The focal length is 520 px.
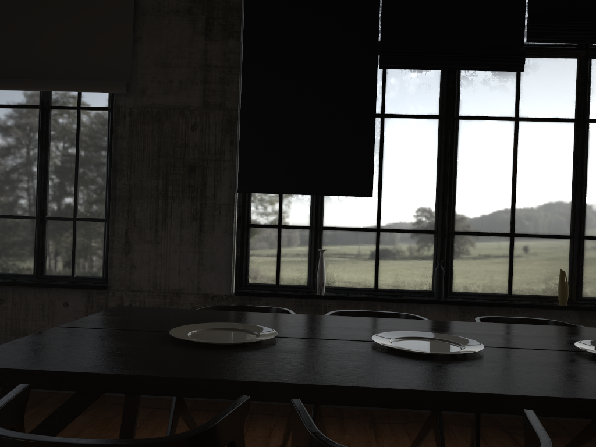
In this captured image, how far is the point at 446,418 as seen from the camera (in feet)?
14.5

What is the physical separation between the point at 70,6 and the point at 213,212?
89.6 inches

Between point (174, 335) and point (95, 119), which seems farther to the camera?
point (95, 119)

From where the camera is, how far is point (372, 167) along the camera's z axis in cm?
459

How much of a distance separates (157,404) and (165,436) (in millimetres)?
3457

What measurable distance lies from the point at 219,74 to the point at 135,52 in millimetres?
796

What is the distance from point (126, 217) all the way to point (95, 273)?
0.62 m

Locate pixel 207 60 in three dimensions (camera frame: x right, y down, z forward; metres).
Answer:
(-0.82, -1.62, 4.65)

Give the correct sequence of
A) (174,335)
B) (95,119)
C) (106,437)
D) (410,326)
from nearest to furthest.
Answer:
1. (174,335)
2. (410,326)
3. (106,437)
4. (95,119)

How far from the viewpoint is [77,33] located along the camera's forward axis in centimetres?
467

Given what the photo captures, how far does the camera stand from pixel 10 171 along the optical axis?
4848mm

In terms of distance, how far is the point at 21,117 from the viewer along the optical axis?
15.9 feet

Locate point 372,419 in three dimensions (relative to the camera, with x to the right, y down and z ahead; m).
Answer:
(0.62, 1.51, 4.33)

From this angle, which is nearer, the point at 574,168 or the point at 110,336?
the point at 110,336

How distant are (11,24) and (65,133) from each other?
107 centimetres

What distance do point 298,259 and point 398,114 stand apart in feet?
5.22

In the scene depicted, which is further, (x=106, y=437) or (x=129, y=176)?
(x=129, y=176)

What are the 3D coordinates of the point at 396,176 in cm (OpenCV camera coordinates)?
(89, -58, 466)

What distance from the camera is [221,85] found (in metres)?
4.64

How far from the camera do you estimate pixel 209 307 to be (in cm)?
371

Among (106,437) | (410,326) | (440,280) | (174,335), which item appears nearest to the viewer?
(174,335)

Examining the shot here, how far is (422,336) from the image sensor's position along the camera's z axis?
8.82ft

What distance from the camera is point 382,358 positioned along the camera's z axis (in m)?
2.21
